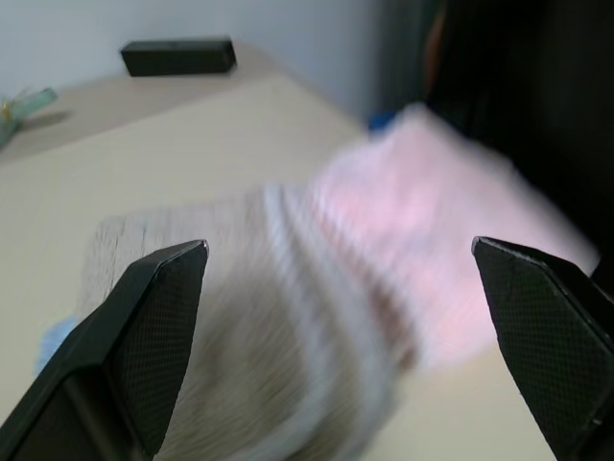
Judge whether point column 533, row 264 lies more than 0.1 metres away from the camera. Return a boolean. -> False
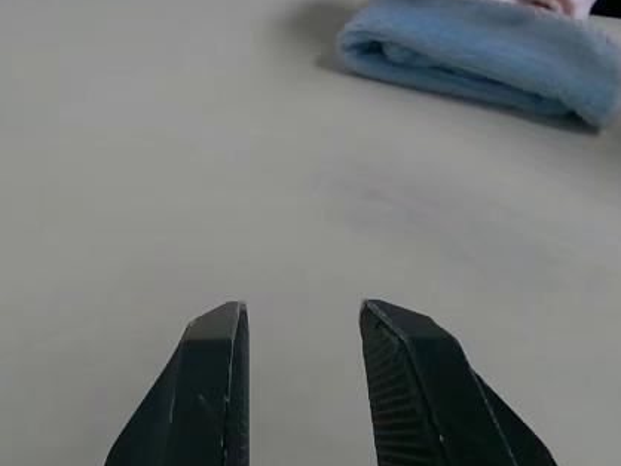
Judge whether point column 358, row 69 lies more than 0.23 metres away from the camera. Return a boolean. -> True
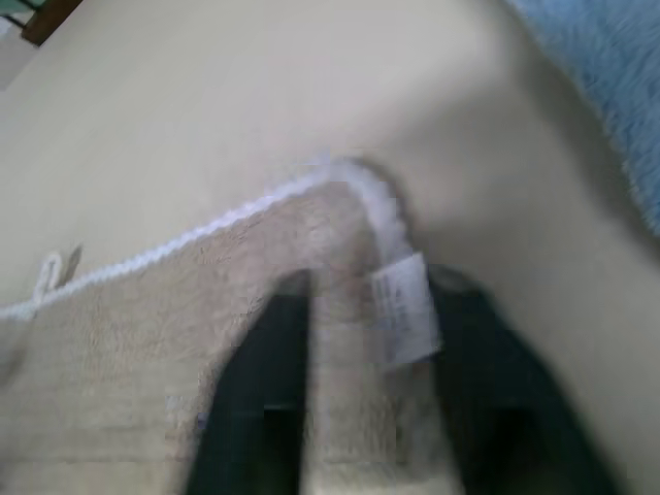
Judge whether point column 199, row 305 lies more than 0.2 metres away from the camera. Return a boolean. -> False
